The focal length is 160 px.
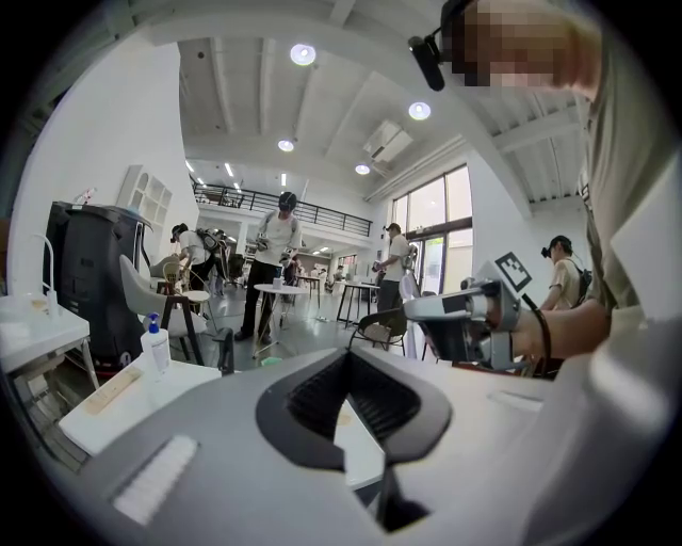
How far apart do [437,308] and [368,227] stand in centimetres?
698.0

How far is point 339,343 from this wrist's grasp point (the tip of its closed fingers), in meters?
2.031

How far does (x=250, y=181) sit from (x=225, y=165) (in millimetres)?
1318

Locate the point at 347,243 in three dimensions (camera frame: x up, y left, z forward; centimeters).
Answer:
(111.9, -17.2, 640.1)

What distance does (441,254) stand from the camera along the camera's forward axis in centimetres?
404.7

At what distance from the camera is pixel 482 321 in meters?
0.169

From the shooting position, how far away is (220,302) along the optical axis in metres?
2.572

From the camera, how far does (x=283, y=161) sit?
5271mm

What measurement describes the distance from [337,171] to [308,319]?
5973mm

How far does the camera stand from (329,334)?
7.317 ft

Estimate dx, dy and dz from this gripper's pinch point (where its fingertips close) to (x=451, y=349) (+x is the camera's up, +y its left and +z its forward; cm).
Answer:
(-5.9, -14.8, 8.4)

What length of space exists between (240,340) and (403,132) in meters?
5.743

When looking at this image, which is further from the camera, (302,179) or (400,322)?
(302,179)

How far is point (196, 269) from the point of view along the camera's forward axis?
4.965 ft

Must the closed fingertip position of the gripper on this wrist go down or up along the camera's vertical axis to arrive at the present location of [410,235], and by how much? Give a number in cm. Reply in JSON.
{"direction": "up", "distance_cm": 127.6}

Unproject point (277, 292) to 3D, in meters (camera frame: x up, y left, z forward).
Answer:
(-0.169, 0.523, 1.215)

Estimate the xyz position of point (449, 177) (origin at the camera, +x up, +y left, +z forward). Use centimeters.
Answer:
(274.0, -307.2, 380.5)

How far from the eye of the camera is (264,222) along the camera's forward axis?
1.680 m

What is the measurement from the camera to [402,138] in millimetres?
3697

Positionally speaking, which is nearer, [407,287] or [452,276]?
[407,287]

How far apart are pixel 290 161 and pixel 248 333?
627.9cm

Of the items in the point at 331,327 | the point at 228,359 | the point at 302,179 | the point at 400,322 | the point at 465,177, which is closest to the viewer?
the point at 228,359

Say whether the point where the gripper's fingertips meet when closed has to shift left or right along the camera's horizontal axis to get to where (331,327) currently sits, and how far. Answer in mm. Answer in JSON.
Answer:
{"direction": "left", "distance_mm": 198}

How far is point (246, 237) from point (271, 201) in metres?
1.745

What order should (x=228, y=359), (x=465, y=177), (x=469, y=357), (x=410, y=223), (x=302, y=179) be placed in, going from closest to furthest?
(x=469, y=357) → (x=228, y=359) → (x=465, y=177) → (x=410, y=223) → (x=302, y=179)

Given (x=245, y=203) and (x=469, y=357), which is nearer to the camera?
(x=469, y=357)

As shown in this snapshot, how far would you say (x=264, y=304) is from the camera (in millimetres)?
1596
